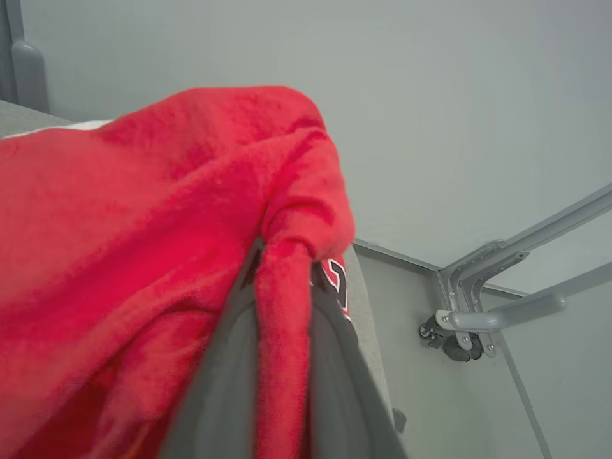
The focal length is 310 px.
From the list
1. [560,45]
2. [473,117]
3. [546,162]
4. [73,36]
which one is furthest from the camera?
[546,162]

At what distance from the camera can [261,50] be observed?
0.43 m

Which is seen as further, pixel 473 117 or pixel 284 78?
pixel 473 117

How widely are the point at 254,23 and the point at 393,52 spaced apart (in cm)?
19.5

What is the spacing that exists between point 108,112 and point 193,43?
199 millimetres

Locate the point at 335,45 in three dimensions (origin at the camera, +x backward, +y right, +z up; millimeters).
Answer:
(-428, 39, 254)

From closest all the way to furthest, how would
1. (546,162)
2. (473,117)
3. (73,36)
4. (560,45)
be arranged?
(73,36) → (560,45) → (473,117) → (546,162)

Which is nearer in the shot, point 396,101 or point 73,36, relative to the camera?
point 73,36

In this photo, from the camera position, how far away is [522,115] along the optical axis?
539 millimetres

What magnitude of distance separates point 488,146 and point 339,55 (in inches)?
13.33

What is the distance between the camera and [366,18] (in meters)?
0.40

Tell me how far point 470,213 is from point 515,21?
17.11 inches

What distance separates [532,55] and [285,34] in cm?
35.4

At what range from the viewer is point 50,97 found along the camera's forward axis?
45.7 centimetres

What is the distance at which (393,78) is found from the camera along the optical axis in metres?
0.47

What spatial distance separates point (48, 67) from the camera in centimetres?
41.8

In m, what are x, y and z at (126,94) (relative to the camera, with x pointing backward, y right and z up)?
(-0.464, -0.281, 0.213)

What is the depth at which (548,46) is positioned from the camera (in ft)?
1.45

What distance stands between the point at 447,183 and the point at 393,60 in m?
0.32

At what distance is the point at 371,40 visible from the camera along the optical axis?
427 mm

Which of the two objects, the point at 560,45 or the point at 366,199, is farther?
the point at 366,199

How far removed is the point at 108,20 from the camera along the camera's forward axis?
375 millimetres

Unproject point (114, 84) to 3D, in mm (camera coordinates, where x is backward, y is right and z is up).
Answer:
(-448, -292, 221)
